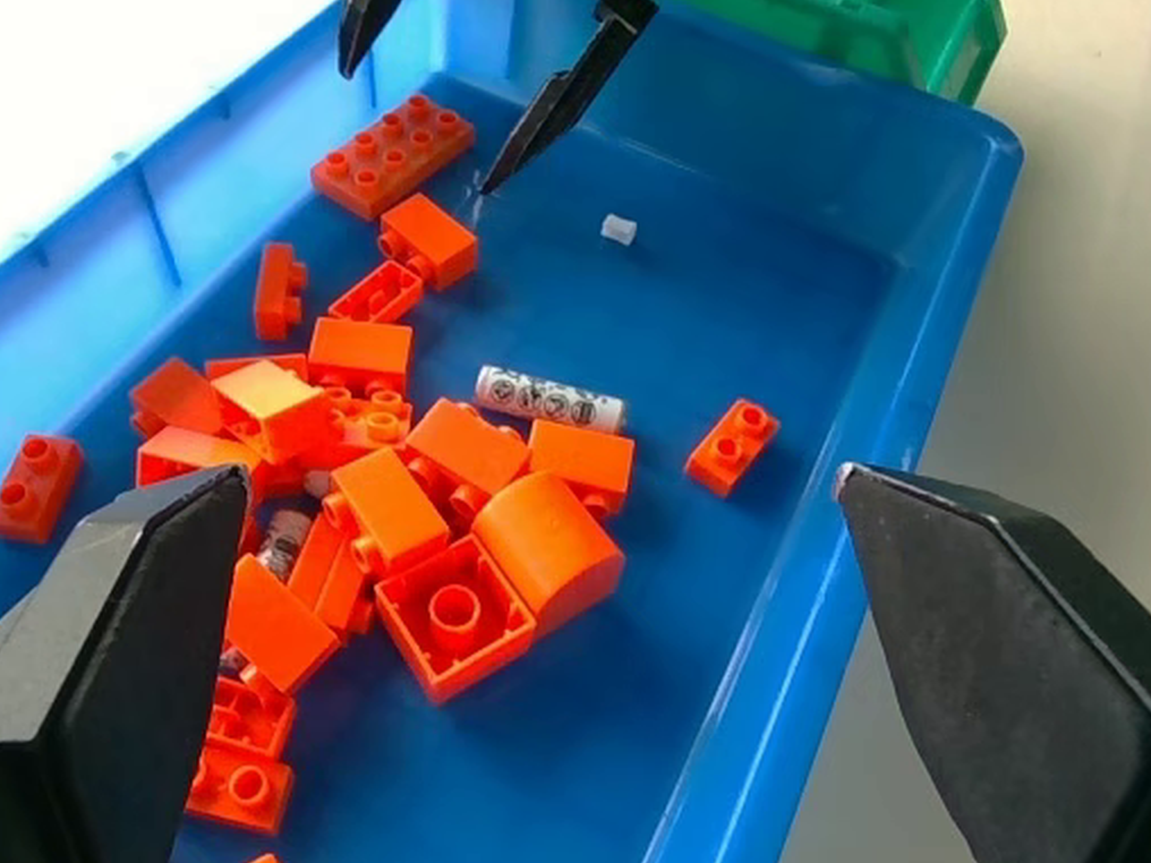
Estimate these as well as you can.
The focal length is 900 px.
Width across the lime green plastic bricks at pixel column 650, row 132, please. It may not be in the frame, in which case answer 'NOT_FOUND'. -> NOT_FOUND
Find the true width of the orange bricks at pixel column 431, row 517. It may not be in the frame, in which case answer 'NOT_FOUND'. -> 2.1 cm
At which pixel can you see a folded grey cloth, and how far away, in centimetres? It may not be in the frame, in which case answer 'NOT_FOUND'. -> NOT_FOUND
